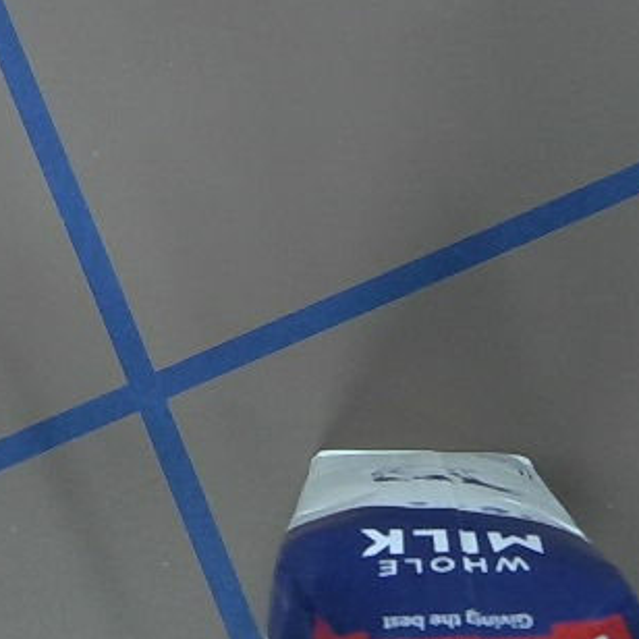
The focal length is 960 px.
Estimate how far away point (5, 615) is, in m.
0.328
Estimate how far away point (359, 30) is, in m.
0.340
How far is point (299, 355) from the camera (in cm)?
33.2
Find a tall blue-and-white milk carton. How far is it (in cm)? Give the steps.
Pixel: (476, 602)
Opposite edges: (274, 578), (623, 578)
Apparent span = 623 - 274 = 349 px
Physical span ≈ 7.1 cm
Depth = focal length · physical span / apparent span = 960 · 7.1 / 349 = 19.5 cm
